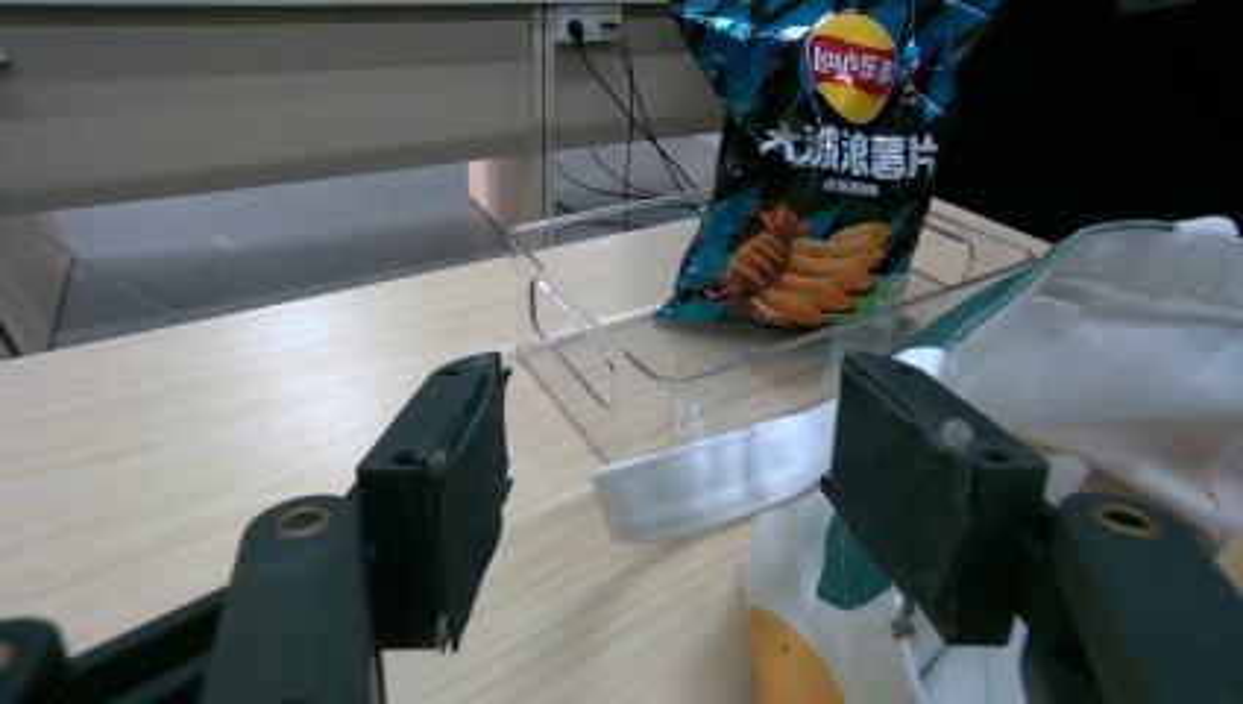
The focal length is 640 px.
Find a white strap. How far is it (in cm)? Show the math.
Location: (705, 476)
Endpoints: (712, 439), (736, 521)
Size in the image = sqrt((736 - 712)**2 + (521 - 439)**2) = 85 px
Real size ~ 2.4 cm
Depth = focal length * real size / size in the image = 640 * 2.4 / 85 = 18.1 cm
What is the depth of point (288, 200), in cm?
209.1
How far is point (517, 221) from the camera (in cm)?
189.9
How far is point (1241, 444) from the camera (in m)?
0.268
